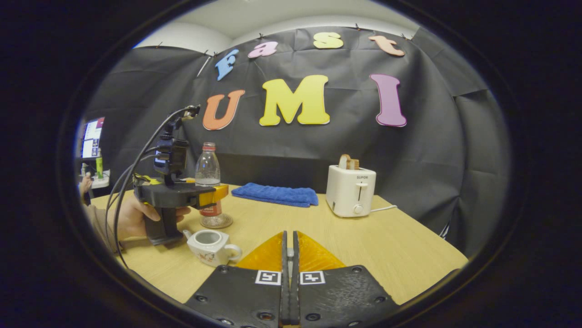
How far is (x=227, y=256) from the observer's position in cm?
17.4

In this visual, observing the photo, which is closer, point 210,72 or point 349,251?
point 349,251

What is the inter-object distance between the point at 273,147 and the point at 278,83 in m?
0.408

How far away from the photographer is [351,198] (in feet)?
1.286

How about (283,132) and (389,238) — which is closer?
(389,238)

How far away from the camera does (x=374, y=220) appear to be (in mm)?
372

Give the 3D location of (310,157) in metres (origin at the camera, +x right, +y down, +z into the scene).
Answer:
(0.081, -0.051, 0.641)

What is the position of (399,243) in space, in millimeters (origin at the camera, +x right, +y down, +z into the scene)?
(246, 199, 221)

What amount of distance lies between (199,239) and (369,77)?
88.2 cm

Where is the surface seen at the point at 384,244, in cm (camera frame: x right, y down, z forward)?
(20.8, 19.7, 23.4)

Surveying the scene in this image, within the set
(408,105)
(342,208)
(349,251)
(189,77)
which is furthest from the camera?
(189,77)

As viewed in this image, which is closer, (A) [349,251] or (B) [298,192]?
(A) [349,251]

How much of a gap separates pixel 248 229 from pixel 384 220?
40.2cm

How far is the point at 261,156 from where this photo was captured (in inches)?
27.79

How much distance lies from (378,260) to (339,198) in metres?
0.250

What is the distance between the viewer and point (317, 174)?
2.114ft

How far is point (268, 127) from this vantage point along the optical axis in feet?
2.284

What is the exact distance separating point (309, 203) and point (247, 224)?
0.846 feet

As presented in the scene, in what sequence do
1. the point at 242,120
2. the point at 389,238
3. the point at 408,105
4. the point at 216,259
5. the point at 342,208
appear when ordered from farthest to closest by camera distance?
1. the point at 242,120
2. the point at 408,105
3. the point at 342,208
4. the point at 389,238
5. the point at 216,259

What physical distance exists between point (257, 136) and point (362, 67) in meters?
0.709

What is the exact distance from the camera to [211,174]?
0.297 meters

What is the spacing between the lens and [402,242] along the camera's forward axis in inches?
8.83

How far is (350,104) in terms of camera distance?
557 mm
